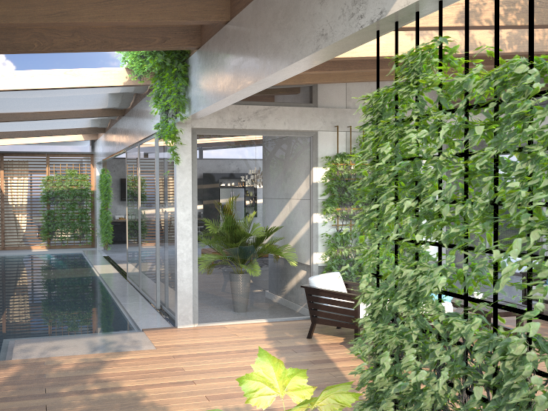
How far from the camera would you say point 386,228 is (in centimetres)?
365

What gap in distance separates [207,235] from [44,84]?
3.21 metres

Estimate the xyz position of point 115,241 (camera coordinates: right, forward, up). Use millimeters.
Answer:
(-5515, 22633, -1241)

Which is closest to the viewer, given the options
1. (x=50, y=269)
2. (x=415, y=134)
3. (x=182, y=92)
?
(x=415, y=134)

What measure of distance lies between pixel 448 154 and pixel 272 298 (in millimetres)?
6376

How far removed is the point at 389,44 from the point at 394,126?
380 cm

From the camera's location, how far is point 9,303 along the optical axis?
10.9 meters

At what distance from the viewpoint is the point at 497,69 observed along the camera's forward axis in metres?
2.62

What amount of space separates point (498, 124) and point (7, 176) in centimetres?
1996

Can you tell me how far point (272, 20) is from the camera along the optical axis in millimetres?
5032

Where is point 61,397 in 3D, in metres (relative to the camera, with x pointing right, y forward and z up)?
(-1.87, 5.69, -1.69)

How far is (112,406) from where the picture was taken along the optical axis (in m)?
5.47

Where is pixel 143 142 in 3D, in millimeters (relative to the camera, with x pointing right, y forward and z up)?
(-2258, 11240, 1088)

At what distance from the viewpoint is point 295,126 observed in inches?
360

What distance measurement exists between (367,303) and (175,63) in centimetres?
484

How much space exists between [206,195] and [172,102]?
1537 mm

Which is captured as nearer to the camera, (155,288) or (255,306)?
(255,306)

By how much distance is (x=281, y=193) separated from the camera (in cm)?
915

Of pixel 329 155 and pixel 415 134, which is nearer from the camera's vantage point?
pixel 415 134

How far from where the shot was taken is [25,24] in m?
5.63

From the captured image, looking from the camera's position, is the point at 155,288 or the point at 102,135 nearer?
the point at 155,288

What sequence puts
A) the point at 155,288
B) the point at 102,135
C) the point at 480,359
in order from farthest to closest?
the point at 102,135 > the point at 155,288 > the point at 480,359

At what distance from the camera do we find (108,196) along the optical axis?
19120 millimetres
